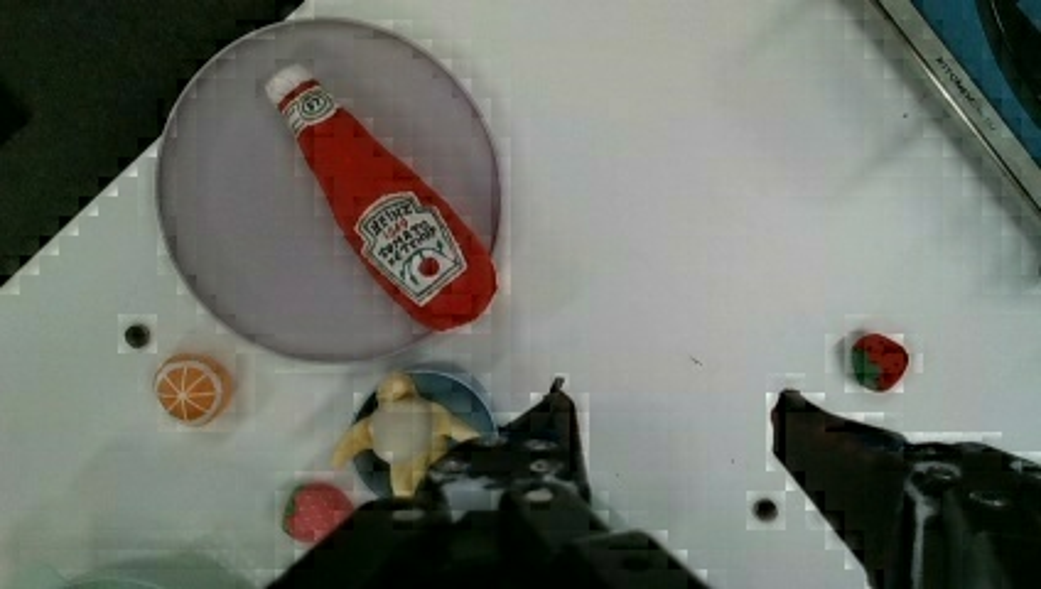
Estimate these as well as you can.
The camera sees the round greyish-lilac plate at a depth of fifty-four centimetres.
In reality, the ketchup is six centimetres wide.
The real-world distance between the round greyish-lilac plate near (232, 258) and the ketchup near (386, 214) is approximately fourteen centimetres.
Along the camera's viewing axis, the ketchup is forty-seven centimetres out.
